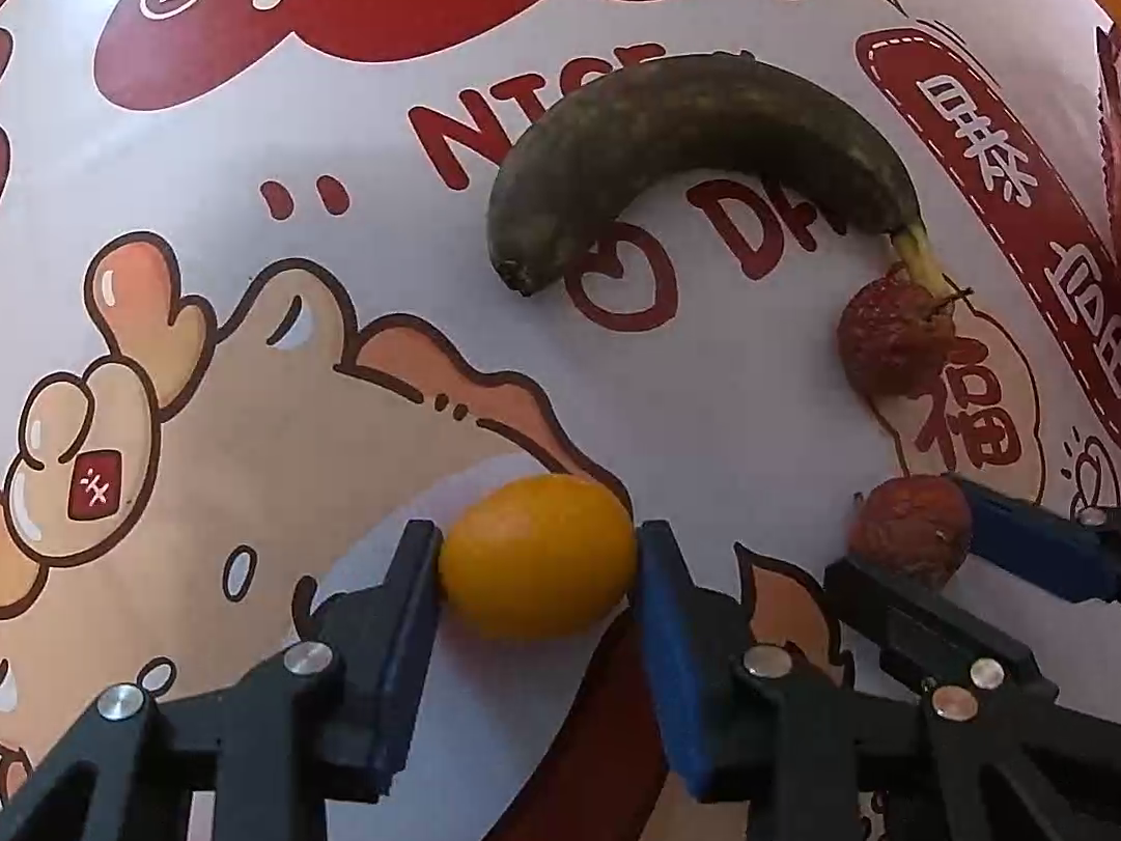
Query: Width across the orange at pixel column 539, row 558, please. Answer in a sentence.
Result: The physical width of the orange at pixel column 539, row 558 comes out to 34 mm.
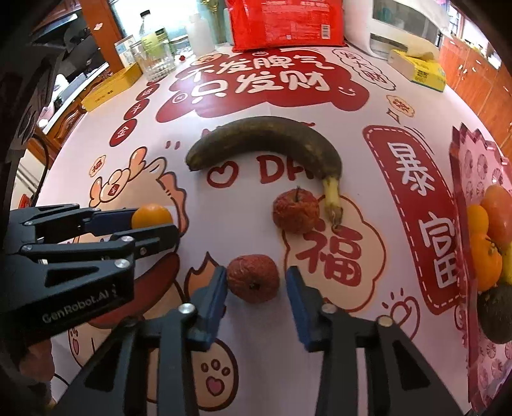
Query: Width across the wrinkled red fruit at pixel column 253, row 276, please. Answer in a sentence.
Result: The physical width of the wrinkled red fruit at pixel column 253, row 276 comes out to 30 mm.
